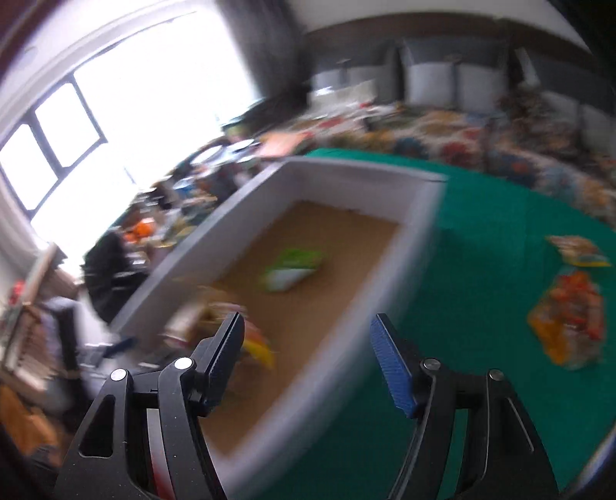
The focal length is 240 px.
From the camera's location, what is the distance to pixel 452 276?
300 mm

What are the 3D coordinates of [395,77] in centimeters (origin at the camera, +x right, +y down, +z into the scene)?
(51.4, -99.7, 100.0)

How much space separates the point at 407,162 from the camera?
52.3 centimetres

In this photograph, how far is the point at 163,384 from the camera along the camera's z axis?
0.201ft

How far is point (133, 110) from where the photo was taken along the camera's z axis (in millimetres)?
1060

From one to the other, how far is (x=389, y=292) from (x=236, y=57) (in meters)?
1.960

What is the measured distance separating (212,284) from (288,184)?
0.857 feet

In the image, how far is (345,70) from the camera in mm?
1079

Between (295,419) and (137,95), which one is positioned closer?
(295,419)

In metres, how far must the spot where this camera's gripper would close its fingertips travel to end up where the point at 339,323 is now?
0.192

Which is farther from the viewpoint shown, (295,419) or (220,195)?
(220,195)

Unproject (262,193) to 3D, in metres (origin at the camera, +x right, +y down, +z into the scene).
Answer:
(-0.084, -0.120, 0.458)

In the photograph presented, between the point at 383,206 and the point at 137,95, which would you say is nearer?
the point at 383,206

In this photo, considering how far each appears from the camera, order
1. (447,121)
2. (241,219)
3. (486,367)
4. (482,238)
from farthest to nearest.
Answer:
(447,121), (241,219), (482,238), (486,367)

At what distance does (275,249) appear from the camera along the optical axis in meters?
0.443

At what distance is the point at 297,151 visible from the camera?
92.8cm

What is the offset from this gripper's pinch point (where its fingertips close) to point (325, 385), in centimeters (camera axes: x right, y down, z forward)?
(1.6, 7.5, 5.2)

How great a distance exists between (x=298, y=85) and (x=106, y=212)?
64.78 inches

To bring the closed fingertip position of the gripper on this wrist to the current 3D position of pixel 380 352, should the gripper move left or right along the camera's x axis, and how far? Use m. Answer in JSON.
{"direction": "right", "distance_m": 0.033}

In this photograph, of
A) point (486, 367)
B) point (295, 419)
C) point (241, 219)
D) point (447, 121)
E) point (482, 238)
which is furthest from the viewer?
point (447, 121)

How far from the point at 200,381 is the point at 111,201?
5.915 feet

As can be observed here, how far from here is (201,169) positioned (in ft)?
2.736

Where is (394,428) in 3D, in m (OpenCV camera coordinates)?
(0.100, 0.195, 0.200)

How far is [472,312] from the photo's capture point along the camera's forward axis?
0.254 m

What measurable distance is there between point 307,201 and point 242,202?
151 mm

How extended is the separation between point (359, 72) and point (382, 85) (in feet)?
0.504

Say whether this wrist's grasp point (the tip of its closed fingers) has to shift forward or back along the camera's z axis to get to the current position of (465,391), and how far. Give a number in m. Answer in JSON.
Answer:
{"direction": "back", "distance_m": 0.070}
